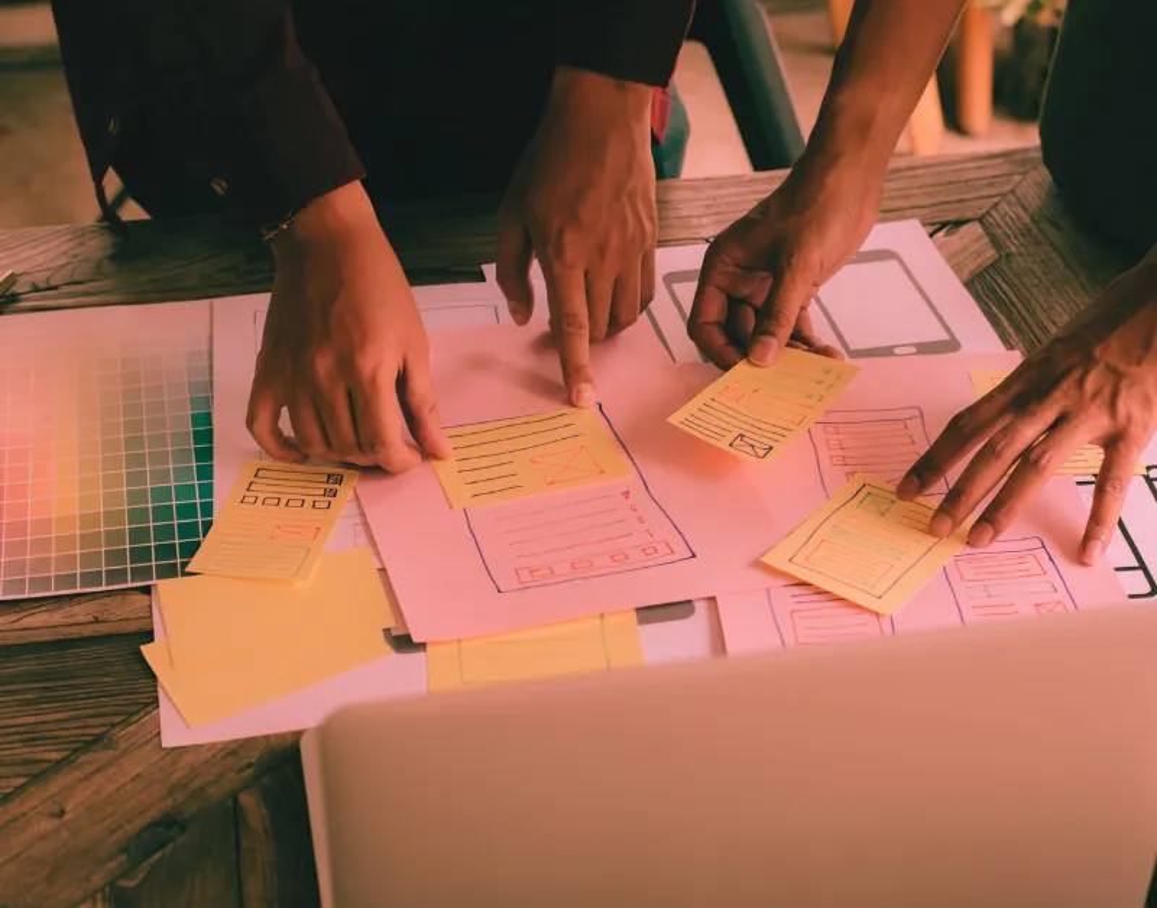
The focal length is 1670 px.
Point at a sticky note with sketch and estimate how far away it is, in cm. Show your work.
Location: (530, 457)
Opposite edges: (434, 470), (618, 444)
Size in the image = √((618 - 434)² + (470 - 444)²) = 186 px
Actual size ≈ 10.2 cm
Distance = focal length · actual size / size in the image = 1670 · 10.2 / 186 = 91.6 cm
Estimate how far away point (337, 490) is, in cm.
90.1
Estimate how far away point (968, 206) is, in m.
1.163
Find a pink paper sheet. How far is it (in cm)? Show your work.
Location: (613, 518)
Opposite edges: (368, 518), (749, 483)
Size in the image = √((749 - 368)² + (518 - 483)²) = 383 px
Actual size ≈ 20.2 cm
Distance = focal length · actual size / size in the image = 1670 · 20.2 / 383 = 88.1 cm
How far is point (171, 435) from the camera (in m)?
0.946
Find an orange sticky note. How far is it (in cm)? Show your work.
Location: (275, 615)
Opposite edges: (165, 629), (388, 597)
Size in the image = √((388 - 165)² + (629 - 597)²) = 225 px
Actual size ≈ 11.2 cm
Distance = focal length · actual size / size in the image = 1670 · 11.2 / 225 = 83.1 cm
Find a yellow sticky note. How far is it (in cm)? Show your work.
Location: (250, 678)
Opposite edges: (167, 690), (389, 652)
Size in the image = √((389 - 167)² + (690 - 652)²) = 225 px
Actual size ≈ 10.8 cm
Distance = focal length · actual size / size in the image = 1670 · 10.8 / 225 = 80.2 cm
